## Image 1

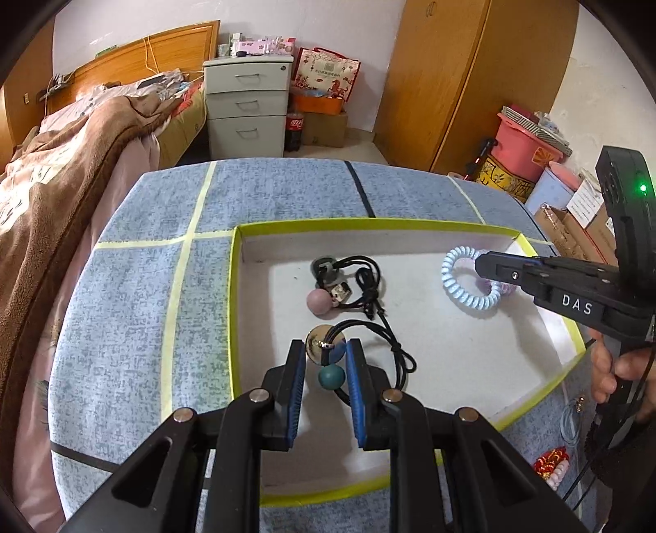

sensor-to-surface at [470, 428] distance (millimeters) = 55
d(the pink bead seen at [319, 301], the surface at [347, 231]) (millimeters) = 55
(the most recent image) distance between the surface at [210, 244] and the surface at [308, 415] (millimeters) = 137
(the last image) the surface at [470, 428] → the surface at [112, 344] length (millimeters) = 188
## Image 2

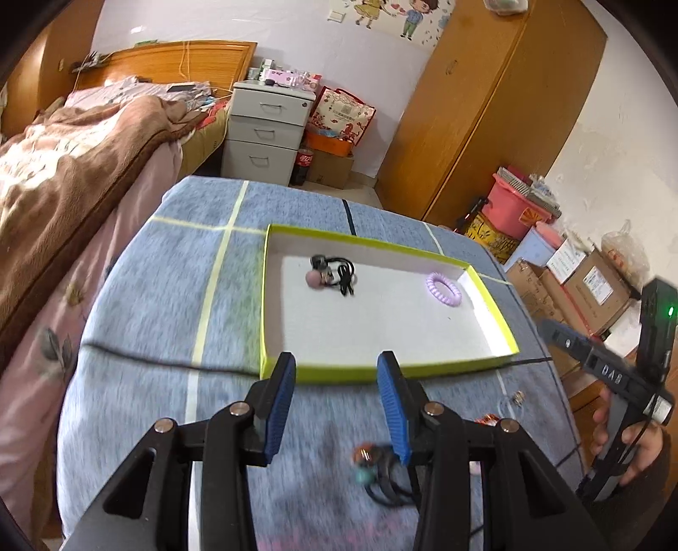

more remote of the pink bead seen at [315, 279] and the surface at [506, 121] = surface at [506, 121]
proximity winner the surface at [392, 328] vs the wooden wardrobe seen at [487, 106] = surface at [392, 328]
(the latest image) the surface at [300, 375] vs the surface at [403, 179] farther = surface at [403, 179]
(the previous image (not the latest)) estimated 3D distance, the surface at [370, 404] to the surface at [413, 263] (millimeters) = 143
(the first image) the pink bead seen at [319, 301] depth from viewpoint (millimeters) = 146
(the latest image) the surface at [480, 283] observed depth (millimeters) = 316
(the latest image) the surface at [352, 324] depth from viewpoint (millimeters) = 236
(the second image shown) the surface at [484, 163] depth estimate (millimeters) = 906
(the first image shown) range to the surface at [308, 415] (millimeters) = 118
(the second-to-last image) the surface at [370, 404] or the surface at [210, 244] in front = surface at [370, 404]
